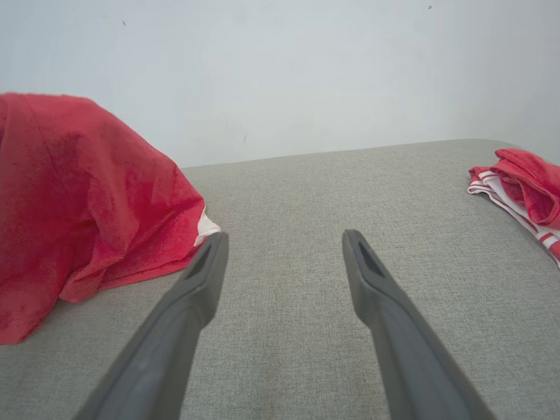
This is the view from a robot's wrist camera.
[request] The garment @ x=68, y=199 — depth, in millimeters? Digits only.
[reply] 208
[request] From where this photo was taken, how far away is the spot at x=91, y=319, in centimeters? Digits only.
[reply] 22.4
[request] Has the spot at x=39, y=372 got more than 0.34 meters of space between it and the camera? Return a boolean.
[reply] False
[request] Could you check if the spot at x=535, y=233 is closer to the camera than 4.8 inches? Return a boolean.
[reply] False
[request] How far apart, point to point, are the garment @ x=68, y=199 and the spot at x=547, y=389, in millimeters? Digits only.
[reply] 325
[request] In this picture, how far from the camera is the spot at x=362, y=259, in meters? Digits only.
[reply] 0.093
